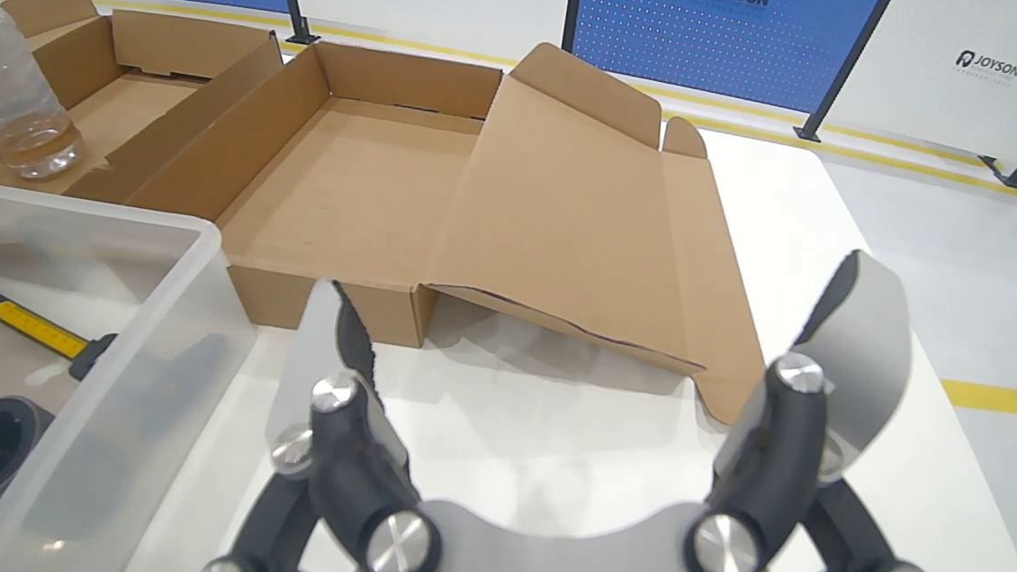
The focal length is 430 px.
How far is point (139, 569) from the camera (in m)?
0.197
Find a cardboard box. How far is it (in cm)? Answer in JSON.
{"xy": [365, 167], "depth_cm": 42.9}
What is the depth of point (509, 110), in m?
0.428
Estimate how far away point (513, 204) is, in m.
0.341
